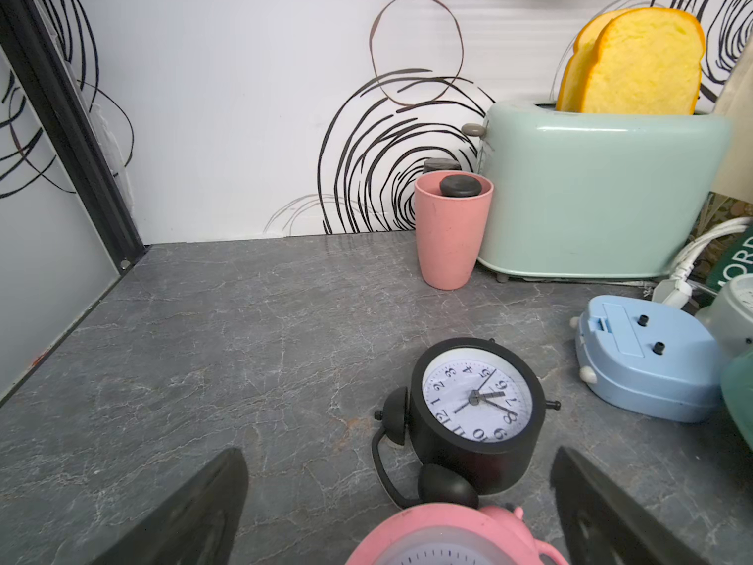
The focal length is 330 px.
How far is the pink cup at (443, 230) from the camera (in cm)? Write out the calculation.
Actual size ≈ 6.7 cm
Edge pixels: (416, 230), (484, 230)
Size in pixels = 484 - 416 = 68 px
Distance = focal length · actual size / size in pixels = 330 · 6.7 / 68 = 32.5 cm
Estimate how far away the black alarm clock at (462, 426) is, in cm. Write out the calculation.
Actual size ≈ 12.0 cm
Edge pixels: (398, 506), (519, 357)
Size in pixels = √((519 - 398)² + (506 - 357)²) = 192 px
Distance = focal length · actual size / size in pixels = 330 · 12.0 / 192 = 20.6 cm
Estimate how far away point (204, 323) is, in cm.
32.3
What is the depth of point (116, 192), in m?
0.434
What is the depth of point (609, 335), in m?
0.259
